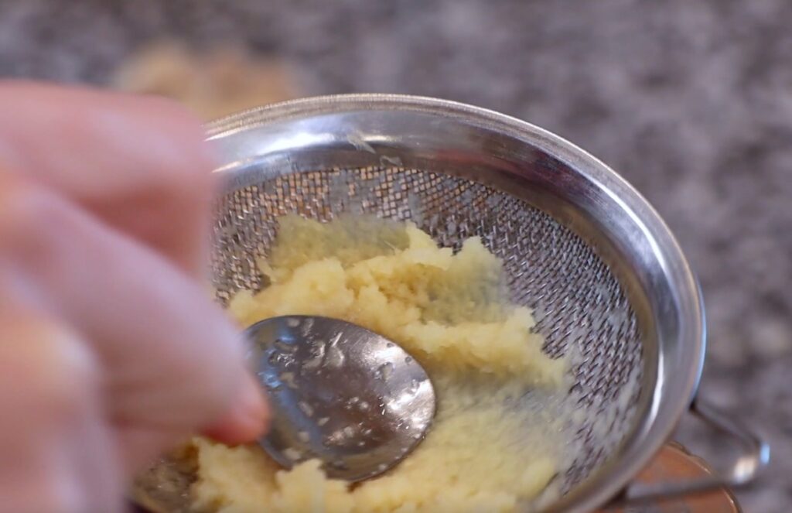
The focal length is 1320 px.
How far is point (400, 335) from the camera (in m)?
0.286
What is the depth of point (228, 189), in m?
0.300
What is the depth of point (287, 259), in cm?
30.4
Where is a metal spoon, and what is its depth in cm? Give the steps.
Location: (339, 395)
Edge pixels: (245, 333), (417, 444)
Size in the image = sqrt((417 - 245)^2 + (444 - 333)^2) = 205 px
Physical size ≈ 4.2 cm
Distance = focal length * physical size / size in the image = 1320 * 4.2 / 205 = 27.0 cm
